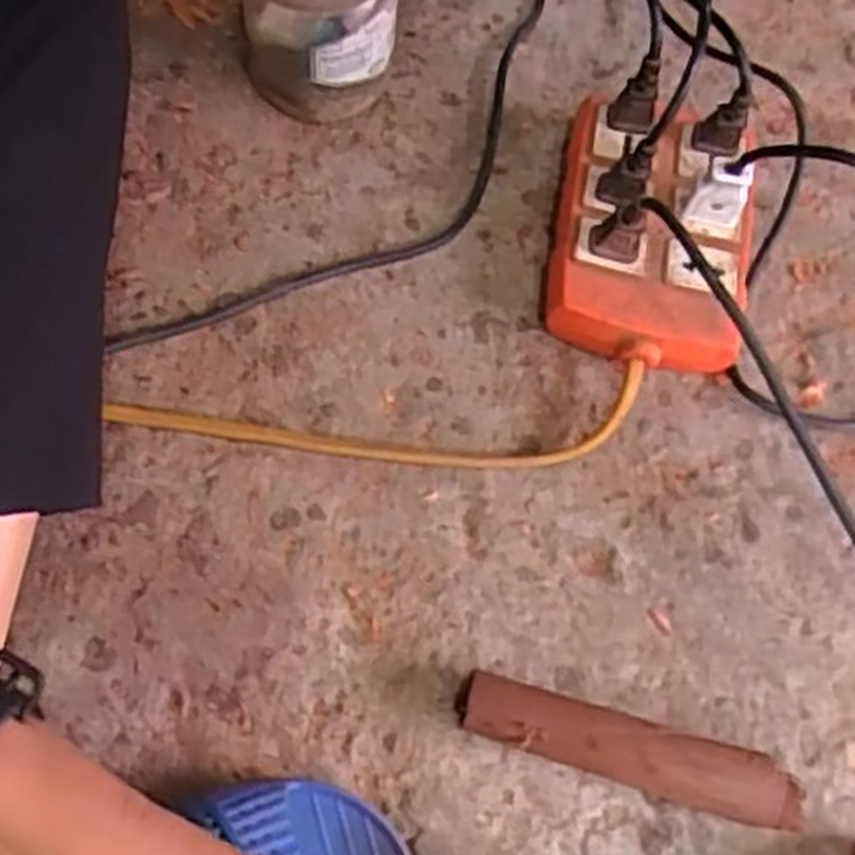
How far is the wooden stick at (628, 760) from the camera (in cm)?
48.5
